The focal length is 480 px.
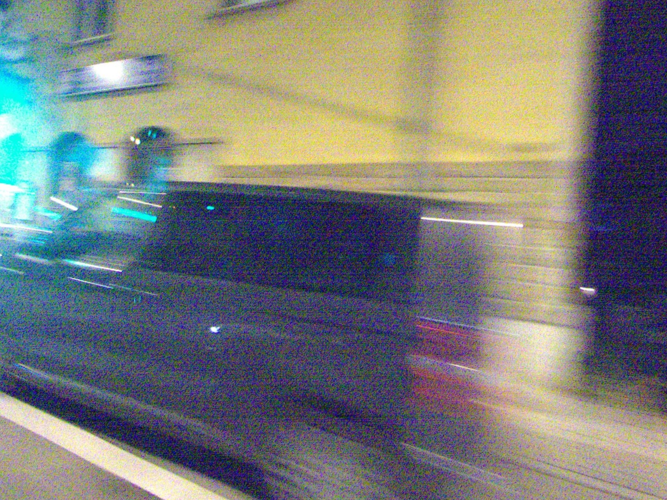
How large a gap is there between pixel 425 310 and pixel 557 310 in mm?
3699

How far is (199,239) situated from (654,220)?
164 ft

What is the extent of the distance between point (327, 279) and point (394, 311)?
45 cm

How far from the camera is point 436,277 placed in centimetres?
242

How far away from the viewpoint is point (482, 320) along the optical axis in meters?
2.40

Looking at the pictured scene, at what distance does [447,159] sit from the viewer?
20.1ft

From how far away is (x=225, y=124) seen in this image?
7.82 metres

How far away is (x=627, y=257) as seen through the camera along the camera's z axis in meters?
22.8

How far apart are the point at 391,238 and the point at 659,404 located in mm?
5928

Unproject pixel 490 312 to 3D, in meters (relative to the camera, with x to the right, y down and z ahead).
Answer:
(0.80, 0.31, 2.48)

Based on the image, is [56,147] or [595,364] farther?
[56,147]

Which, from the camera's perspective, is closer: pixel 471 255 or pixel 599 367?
pixel 471 255

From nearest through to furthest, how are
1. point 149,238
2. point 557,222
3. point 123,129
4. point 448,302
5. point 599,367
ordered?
1. point 448,302
2. point 149,238
3. point 557,222
4. point 599,367
5. point 123,129

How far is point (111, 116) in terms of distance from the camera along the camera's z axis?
9.06 m

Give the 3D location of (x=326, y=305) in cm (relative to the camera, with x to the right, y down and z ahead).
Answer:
(-4, 29, 257)

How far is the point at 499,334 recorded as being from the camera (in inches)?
105

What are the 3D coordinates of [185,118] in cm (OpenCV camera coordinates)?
(-260, -222, 823)

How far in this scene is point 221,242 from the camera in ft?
9.51

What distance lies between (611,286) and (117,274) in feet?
80.1

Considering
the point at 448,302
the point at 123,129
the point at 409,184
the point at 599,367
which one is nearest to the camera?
the point at 448,302

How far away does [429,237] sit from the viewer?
8.12ft

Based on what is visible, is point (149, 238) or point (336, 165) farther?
point (336, 165)

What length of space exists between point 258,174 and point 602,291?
21059mm
